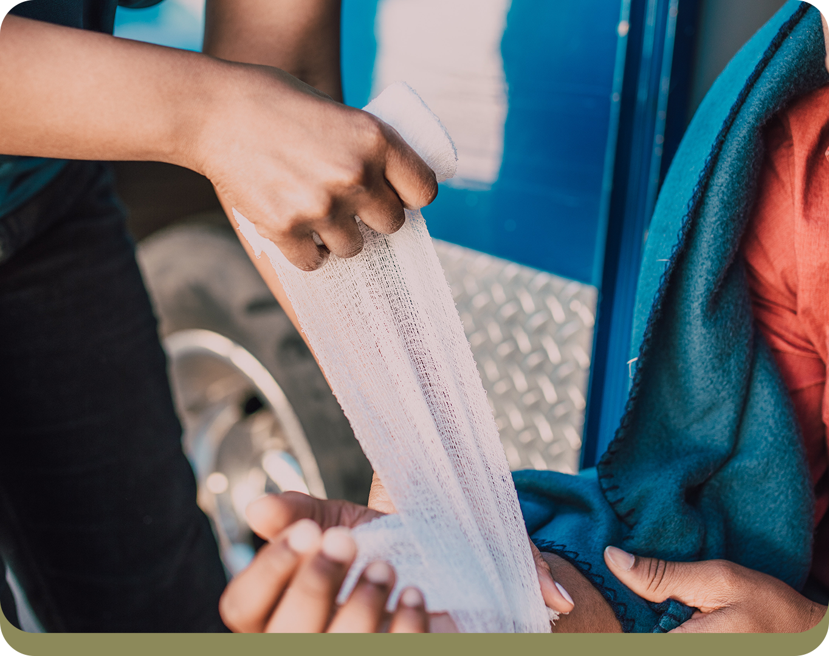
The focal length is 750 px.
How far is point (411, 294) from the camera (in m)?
0.409
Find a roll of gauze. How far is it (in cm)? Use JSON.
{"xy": [420, 409], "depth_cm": 40.7}
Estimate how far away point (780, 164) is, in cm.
48.9
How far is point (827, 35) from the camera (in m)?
0.455
